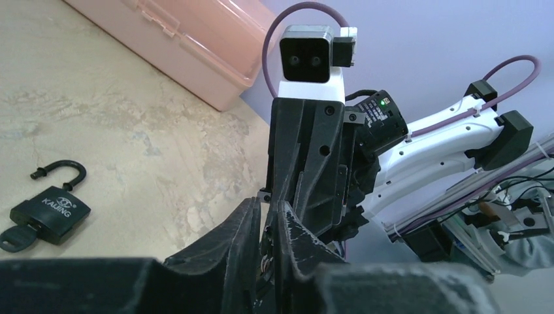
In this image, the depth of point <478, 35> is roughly 59 cm.
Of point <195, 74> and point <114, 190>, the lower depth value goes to point <114, 190>.
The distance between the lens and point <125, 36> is 57 cm.
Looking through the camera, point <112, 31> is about 57 cm away.
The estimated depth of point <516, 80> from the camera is 60 cm.
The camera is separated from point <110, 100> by 48 cm.
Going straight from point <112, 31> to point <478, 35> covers 76 cm.
